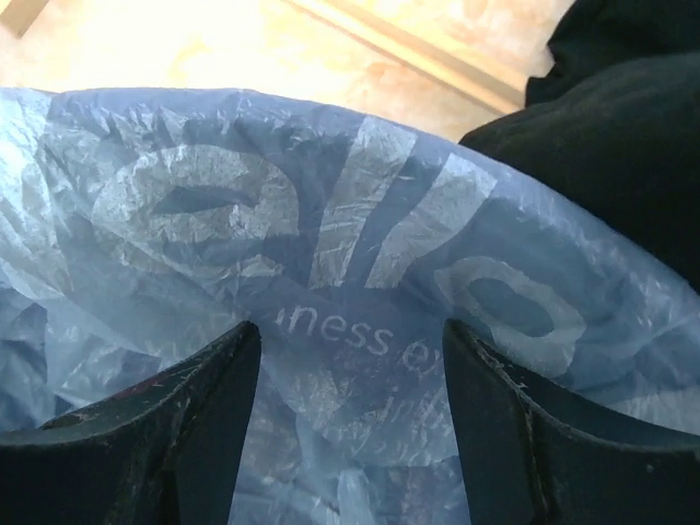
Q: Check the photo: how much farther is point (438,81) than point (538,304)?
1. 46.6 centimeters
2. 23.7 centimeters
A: 2. 23.7 centimeters
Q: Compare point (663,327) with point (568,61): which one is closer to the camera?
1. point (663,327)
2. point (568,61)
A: 1. point (663,327)
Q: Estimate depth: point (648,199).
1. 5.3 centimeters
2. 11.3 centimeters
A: 2. 11.3 centimeters
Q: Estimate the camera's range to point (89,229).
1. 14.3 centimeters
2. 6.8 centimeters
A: 1. 14.3 centimeters
